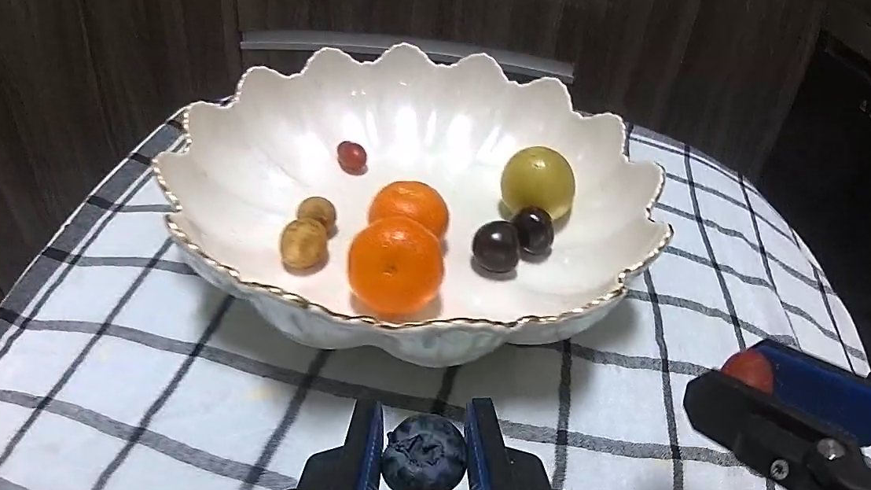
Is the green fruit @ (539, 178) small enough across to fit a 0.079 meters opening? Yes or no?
Yes.
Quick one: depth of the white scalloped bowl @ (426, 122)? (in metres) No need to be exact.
0.36 meters.
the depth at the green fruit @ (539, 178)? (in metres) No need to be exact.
0.27 meters.
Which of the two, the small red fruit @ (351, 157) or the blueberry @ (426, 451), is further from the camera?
The small red fruit.
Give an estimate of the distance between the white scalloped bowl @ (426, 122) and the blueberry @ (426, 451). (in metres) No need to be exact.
0.30 meters.
